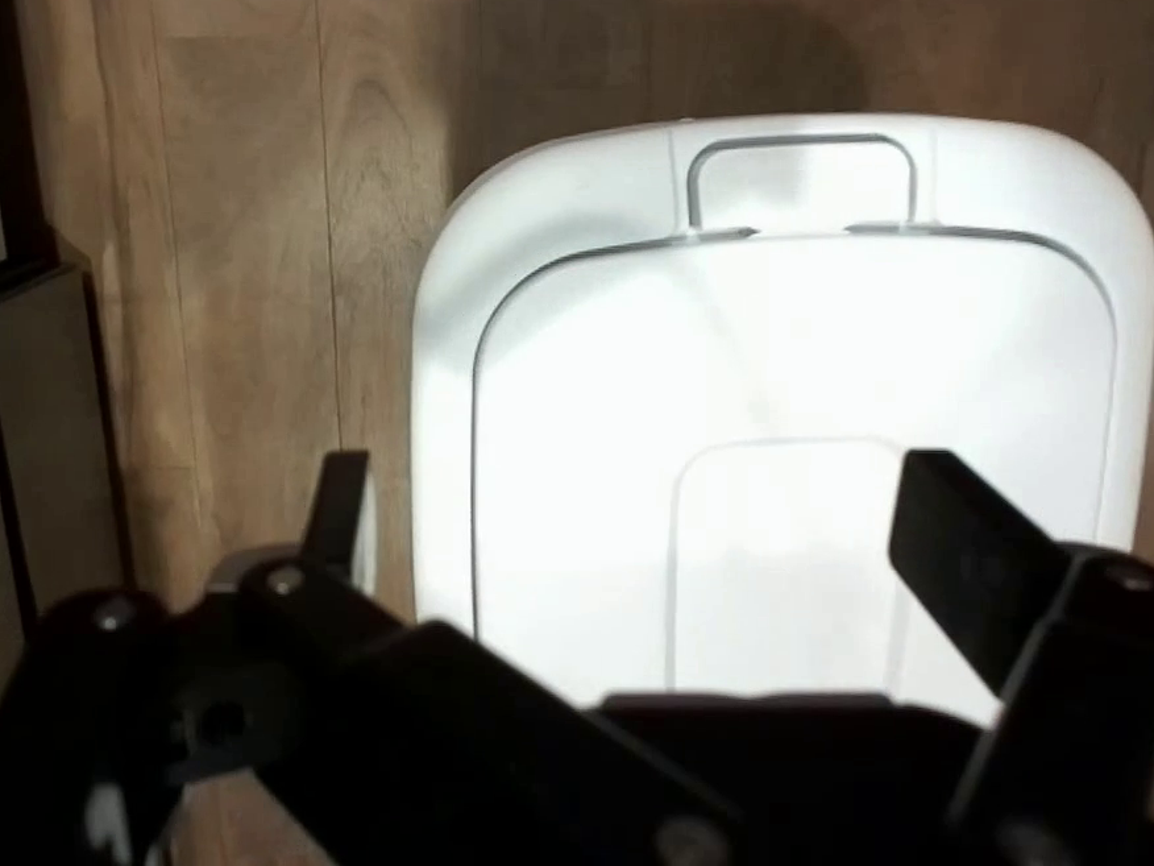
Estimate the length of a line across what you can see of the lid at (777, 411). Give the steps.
Physical span ≈ 30.7 cm
Edge pixels: (414, 395), (1146, 429)
Span in the image = √((1146 − 414)² + (429 − 395)²) = 733 px
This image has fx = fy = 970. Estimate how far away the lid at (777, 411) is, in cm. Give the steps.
Depth = focal length × physical span / span in the image = 970 × 30.7 / 733 = 40.6 cm
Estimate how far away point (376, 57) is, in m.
0.907
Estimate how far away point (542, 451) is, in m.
0.397
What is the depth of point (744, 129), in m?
0.377
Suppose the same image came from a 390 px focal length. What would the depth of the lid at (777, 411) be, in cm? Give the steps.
Depth = focal length × physical span / span in the image = 390 × 30.7 / 733 = 16.3 cm
